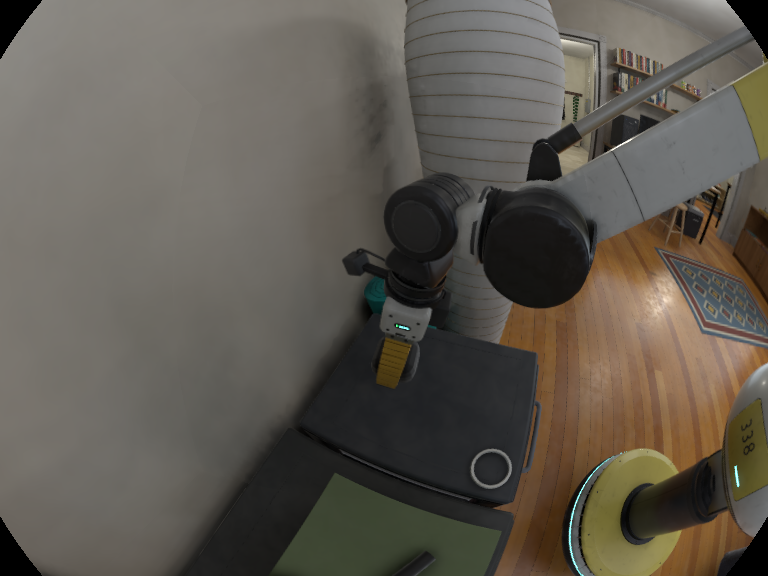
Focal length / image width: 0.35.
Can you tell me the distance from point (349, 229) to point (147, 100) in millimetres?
465

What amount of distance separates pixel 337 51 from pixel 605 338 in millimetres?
1634

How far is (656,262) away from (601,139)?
1769mm

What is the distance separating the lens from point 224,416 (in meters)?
0.34

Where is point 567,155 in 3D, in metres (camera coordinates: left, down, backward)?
(-4.057, -2.929, -4.481)

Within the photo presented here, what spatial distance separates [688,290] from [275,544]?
9.231ft

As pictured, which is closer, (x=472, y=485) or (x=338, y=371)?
(x=472, y=485)

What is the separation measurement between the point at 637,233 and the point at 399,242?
308.9 centimetres

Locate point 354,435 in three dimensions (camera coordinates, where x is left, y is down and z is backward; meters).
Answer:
(0.049, 0.247, -0.404)

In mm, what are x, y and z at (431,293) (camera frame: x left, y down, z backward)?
(-49, 6, -274)

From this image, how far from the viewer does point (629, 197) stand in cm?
13.6

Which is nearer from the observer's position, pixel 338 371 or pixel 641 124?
pixel 338 371

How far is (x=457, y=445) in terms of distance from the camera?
370 mm

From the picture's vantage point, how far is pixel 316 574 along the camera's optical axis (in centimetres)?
16.5

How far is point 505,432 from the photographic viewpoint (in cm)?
37.1

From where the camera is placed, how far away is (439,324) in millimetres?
314

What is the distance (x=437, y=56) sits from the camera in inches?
13.13

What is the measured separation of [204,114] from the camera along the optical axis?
0.22m

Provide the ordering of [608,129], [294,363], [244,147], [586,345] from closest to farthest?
[244,147] < [294,363] < [586,345] < [608,129]

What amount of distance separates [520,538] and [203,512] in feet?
3.02

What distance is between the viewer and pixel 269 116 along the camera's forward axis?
1.023 ft

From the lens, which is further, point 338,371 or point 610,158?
point 338,371

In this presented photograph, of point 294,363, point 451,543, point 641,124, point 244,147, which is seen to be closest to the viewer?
point 451,543
